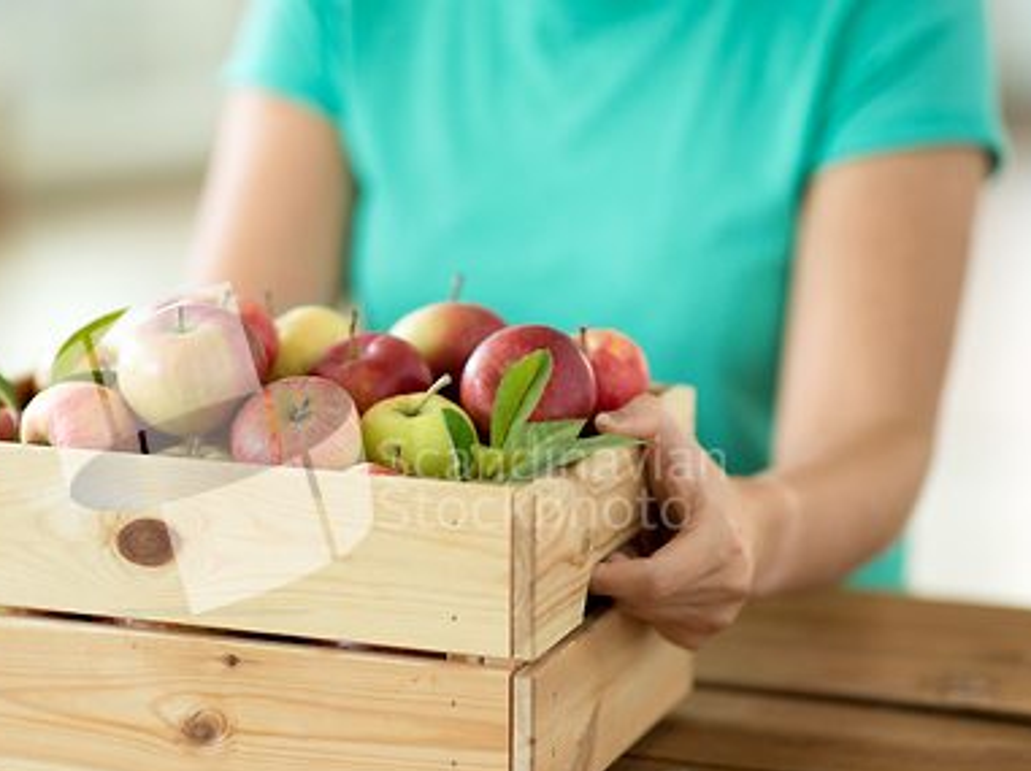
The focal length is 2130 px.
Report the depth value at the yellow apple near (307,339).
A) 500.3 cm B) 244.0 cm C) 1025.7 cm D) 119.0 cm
D
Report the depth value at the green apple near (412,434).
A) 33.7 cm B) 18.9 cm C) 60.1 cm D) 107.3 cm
D
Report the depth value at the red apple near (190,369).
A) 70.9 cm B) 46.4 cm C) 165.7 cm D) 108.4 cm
D
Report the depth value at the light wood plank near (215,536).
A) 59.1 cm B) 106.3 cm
B
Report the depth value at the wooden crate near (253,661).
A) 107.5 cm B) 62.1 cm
A
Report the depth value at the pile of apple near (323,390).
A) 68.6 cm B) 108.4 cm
B
